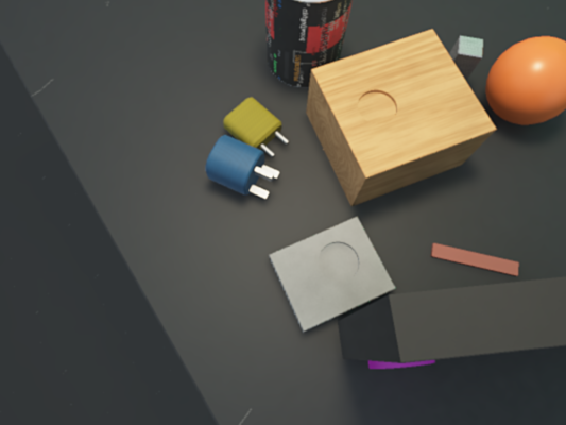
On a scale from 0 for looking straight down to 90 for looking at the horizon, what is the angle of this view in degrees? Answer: 20 degrees
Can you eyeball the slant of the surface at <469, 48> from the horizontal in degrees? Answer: 1 degree
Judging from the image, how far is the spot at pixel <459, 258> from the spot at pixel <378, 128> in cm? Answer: 13.5 centimeters
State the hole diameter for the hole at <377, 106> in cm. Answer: 3.2 centimeters
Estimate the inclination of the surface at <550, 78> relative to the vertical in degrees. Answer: 55 degrees
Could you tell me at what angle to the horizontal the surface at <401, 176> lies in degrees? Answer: 90 degrees
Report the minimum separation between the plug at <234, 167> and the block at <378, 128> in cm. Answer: 5.0 centimeters
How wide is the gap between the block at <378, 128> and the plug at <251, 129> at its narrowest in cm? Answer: 2.9 centimeters
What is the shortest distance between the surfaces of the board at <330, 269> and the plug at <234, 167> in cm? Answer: 4.8 centimeters
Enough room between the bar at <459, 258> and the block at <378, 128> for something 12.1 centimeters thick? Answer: nope
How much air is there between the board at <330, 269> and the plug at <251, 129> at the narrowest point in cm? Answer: 8.4 centimeters
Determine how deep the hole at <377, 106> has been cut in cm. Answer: 0.3 centimeters
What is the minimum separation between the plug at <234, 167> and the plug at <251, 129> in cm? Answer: 0.4 centimeters
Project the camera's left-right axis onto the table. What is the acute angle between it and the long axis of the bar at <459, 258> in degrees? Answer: 13 degrees
